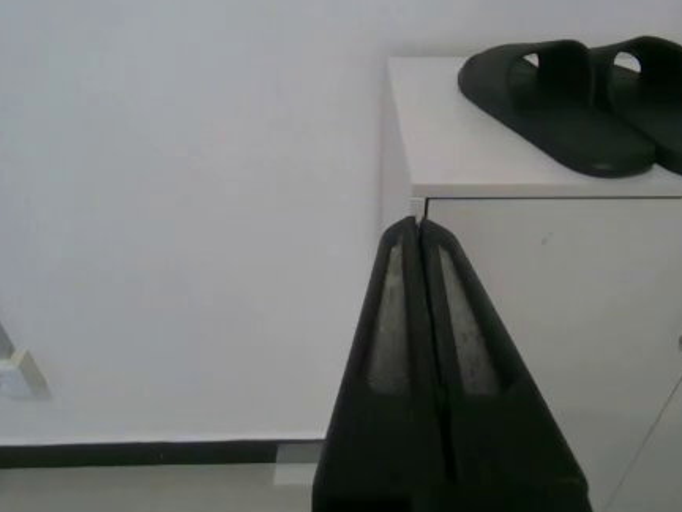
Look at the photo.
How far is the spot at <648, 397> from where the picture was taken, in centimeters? ~39.4 centimeters
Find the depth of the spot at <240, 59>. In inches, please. ~19.0 inches
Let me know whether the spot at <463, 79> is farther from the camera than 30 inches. no
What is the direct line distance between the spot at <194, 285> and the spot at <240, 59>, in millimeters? ~277 millimeters
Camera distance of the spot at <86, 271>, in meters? ~0.618 meters
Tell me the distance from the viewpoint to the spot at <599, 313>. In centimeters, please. ~33.3 centimeters
